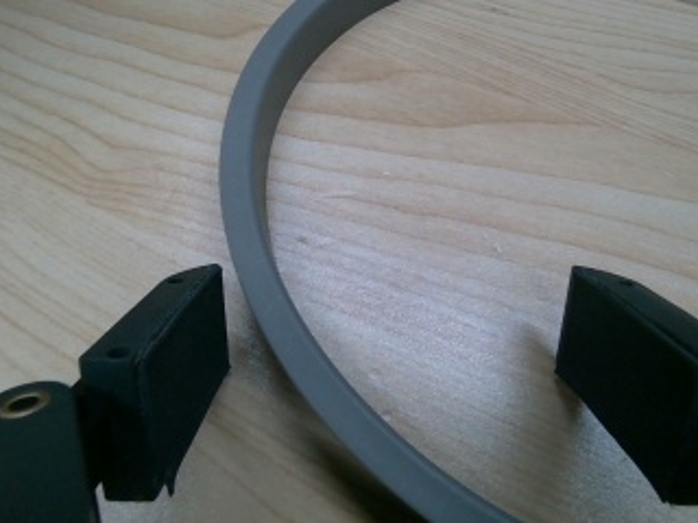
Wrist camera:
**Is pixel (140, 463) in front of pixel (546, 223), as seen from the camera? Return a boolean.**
true

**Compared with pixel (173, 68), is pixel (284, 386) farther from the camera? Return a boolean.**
false

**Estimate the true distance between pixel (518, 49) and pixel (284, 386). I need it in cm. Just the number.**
13.0

